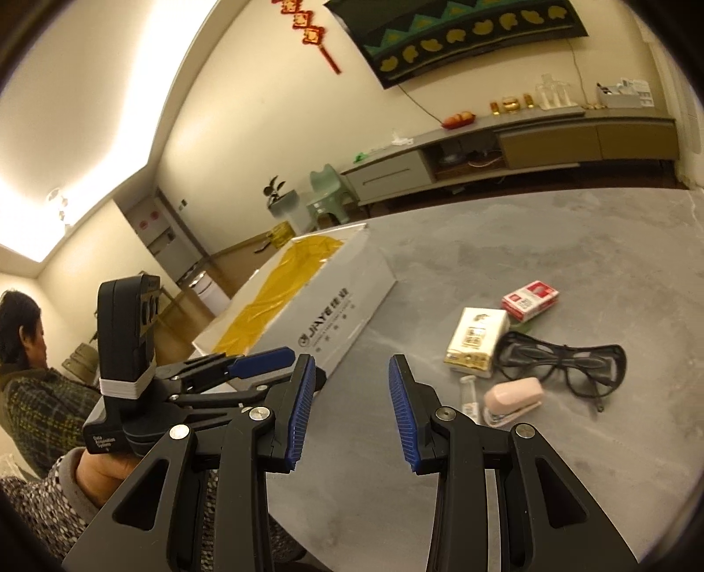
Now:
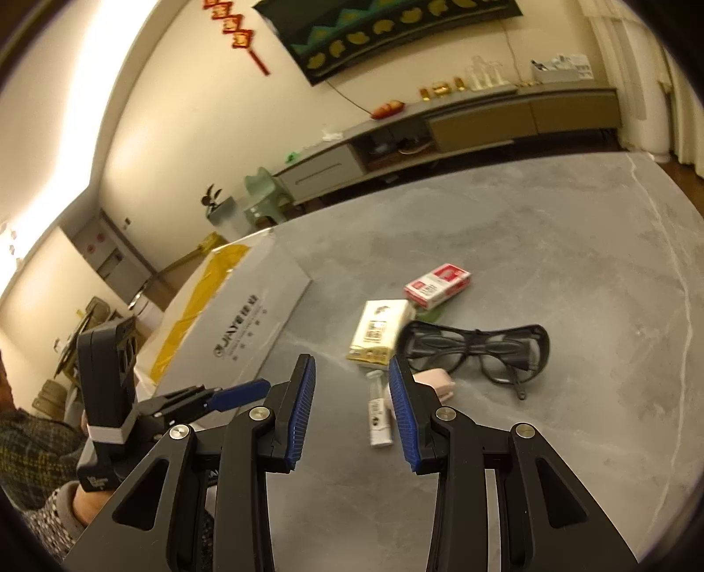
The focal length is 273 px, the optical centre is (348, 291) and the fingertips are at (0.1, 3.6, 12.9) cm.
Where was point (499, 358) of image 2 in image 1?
[585, 372]
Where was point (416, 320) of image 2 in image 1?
[512, 330]
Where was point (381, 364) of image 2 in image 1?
[479, 369]
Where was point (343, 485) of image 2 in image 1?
[427, 485]
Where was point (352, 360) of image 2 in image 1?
[448, 363]
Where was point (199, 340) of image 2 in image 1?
[286, 327]
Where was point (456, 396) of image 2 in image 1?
[543, 405]
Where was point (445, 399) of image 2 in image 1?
[533, 407]
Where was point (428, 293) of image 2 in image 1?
[524, 306]
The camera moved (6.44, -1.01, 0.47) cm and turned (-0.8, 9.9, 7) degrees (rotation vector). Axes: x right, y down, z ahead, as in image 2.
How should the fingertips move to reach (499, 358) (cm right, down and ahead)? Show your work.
In image 1: (585, 372)
Lens distortion: too large to triangulate
Depth by eye ≈ 20.1 cm
Right of the camera ≈ 12.8 cm
Down from the camera ≈ 5.7 cm
Offset = (right, down, depth) − fingertips = (12.8, 5.7, 20.1) − (0.1, 3.6, 12.9) = (12.7, 2.1, 7.2) cm
Is that point where the fingertips would close? no
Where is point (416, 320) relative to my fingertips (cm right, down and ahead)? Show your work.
In image 1: (512, 330)
Lens distortion: too large to triangulate
Depth by eye ≈ 29.1 cm
Right of the camera = (x − centre x) × depth ÷ focal length = (416 − 348) × 29.1 ÷ 273 = 7.2 cm
Down from the camera = (y − centre y) × depth ÷ focal length = (320 − 291) × 29.1 ÷ 273 = 3.1 cm
Offset = (right, down, depth) − fingertips = (7.2, 3.1, 29.1) − (0.1, 3.6, 12.9) = (7.1, -0.5, 16.2) cm
Is that point where the fingertips would close? no
